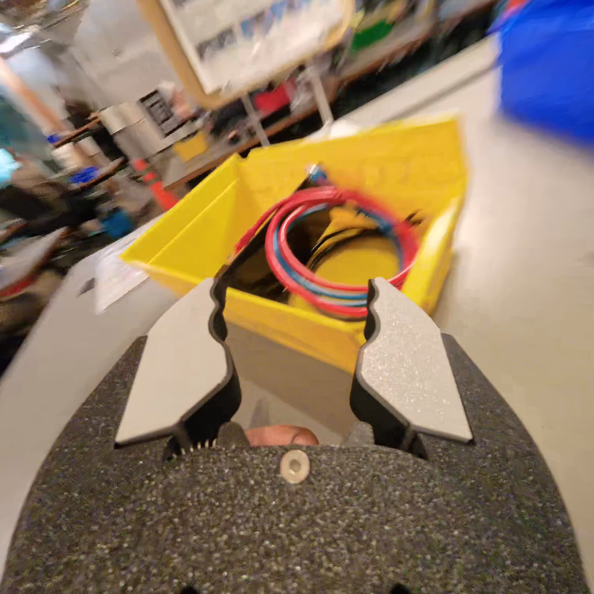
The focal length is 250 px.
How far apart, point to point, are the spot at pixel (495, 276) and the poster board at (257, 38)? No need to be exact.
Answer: roughly 0.56 m
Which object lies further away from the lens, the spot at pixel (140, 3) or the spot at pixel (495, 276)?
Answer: the spot at pixel (140, 3)
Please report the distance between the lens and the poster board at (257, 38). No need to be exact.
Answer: roughly 0.45 m
